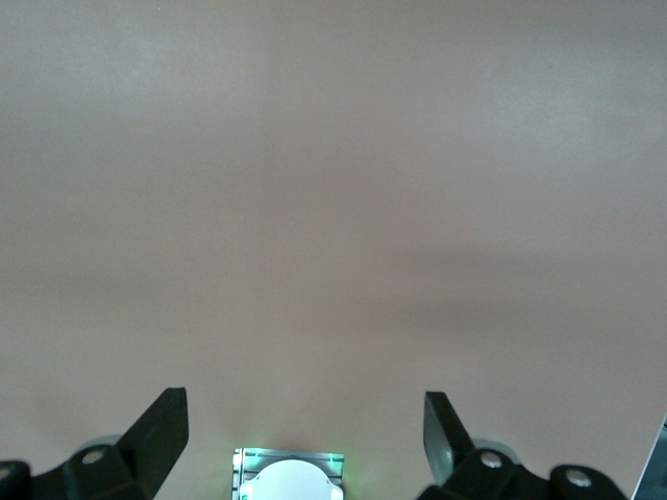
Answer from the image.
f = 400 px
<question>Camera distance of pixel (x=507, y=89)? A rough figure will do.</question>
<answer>56 centimetres</answer>
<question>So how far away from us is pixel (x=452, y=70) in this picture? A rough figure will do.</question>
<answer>55 centimetres</answer>
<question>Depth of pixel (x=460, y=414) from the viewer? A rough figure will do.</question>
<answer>71 centimetres</answer>
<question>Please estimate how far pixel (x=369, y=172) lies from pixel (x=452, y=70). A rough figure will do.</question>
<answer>18 centimetres</answer>
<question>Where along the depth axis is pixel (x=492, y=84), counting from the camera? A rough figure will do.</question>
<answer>56 centimetres</answer>
